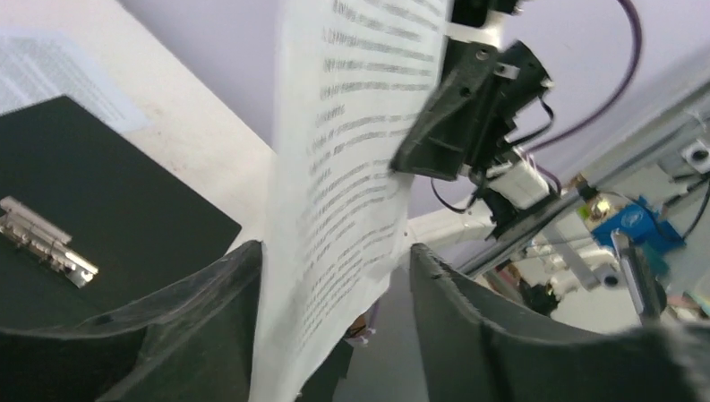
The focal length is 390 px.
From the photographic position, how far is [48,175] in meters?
0.439

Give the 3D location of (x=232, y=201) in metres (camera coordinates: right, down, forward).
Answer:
(-0.201, 0.002, 0.631)

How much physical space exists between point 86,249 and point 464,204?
0.553m

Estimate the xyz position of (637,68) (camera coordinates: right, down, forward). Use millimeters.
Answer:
(548, -256, 751)

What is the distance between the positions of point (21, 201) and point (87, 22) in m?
0.422

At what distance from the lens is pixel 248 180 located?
2.295ft

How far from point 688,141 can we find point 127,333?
0.872 metres

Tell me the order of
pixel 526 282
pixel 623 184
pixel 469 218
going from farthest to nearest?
1. pixel 526 282
2. pixel 623 184
3. pixel 469 218

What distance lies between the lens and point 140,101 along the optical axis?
630 mm

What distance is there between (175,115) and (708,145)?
911 mm

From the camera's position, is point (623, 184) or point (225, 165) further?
point (623, 184)

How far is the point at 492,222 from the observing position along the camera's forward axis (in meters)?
0.627

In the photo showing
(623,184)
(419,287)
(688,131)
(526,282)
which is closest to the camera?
(419,287)

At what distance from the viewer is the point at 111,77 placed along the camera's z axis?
0.619m

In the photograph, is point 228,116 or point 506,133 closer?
point 506,133

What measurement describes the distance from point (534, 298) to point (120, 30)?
4.914 ft

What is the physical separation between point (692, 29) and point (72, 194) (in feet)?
3.387

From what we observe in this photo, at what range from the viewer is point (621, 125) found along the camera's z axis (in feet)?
2.612

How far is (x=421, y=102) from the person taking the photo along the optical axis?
9.72 inches

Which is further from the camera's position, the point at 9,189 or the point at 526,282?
the point at 526,282

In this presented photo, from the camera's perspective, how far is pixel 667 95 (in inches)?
29.83

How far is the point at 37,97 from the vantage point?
49.6cm

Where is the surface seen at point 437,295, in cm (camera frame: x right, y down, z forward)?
(2.1, 2.4, 9.8)
